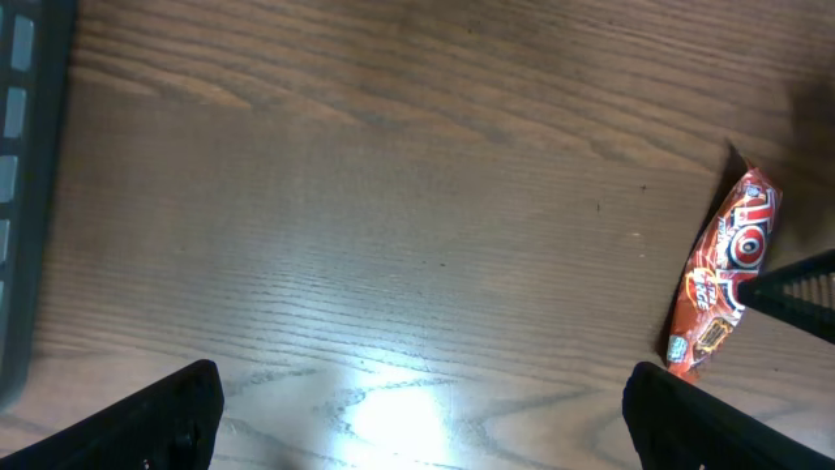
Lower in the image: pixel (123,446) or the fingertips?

pixel (123,446)

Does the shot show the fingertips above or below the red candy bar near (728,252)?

below

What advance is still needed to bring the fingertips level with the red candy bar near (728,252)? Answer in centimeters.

21.2 cm

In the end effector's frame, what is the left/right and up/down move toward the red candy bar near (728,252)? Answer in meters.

right: 0.235 m and down: 0.080 m

